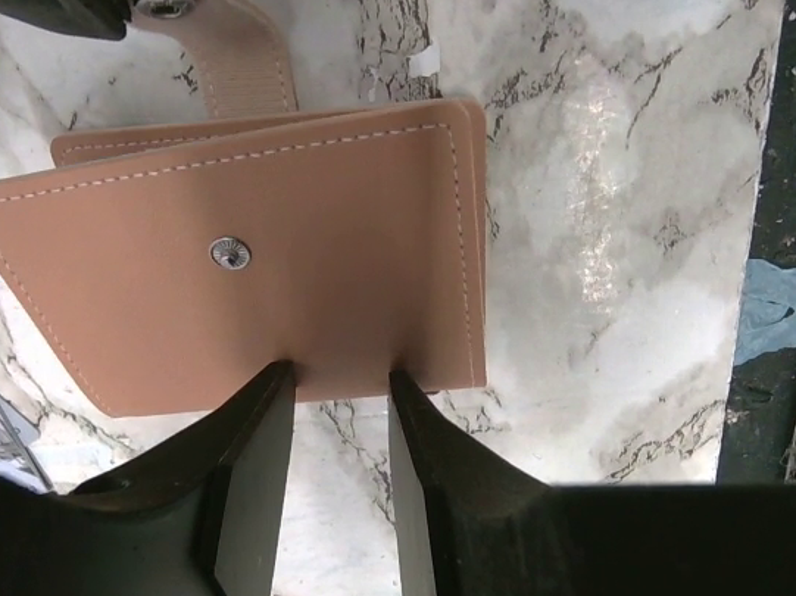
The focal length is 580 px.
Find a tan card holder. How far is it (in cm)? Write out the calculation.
Position in the image: (346, 214)
Edges: (5, 279), (484, 239)
Apparent span = √((484 - 5)² + (279 - 239)²) = 481 px
True span ≈ 10.5 cm
Distance from the camera = focal length × true span / apparent span = 580 × 10.5 / 481 = 12.7 cm
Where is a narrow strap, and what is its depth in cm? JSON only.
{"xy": [234, 44], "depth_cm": 12.4}
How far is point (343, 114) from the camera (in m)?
0.116
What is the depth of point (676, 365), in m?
0.156
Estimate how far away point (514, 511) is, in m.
0.036
